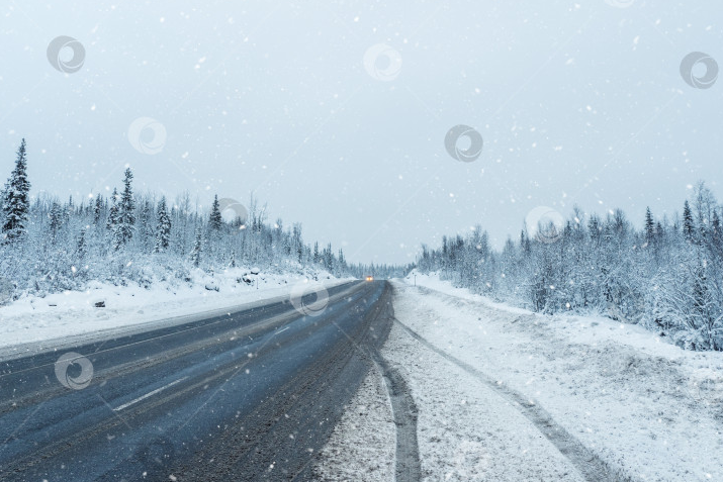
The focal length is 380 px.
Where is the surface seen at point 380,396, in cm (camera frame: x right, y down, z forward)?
(34, 273, 673)

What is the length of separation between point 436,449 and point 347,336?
8589 millimetres

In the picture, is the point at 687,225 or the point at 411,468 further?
the point at 687,225

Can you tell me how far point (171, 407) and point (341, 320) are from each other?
38.5 ft

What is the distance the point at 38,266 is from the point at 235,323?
10287 mm

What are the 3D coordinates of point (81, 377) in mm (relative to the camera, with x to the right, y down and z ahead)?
(-5333, 2605, 7417)

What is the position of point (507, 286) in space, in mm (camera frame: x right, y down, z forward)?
(11153, 3507, 29234)

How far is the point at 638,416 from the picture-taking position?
18.1ft

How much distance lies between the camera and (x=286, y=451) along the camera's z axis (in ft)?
14.7

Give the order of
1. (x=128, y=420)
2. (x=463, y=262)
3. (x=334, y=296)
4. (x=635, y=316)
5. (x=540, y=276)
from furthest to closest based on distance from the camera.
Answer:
(x=463, y=262) > (x=334, y=296) > (x=540, y=276) > (x=635, y=316) > (x=128, y=420)

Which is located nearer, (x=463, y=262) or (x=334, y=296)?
(x=334, y=296)

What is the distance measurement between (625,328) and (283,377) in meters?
8.84

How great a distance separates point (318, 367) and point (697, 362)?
703 cm

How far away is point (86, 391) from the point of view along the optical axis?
21.4ft

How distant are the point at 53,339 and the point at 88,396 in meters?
7.58

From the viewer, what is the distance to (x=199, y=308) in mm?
22226

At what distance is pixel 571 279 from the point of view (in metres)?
18.2

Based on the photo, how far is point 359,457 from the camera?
439 cm

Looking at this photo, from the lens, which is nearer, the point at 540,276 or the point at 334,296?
the point at 540,276

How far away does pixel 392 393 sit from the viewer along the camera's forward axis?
6.93 meters

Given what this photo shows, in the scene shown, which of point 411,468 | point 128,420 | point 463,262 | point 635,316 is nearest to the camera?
point 411,468

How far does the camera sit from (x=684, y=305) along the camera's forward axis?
32.8ft

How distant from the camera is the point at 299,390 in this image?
695 centimetres
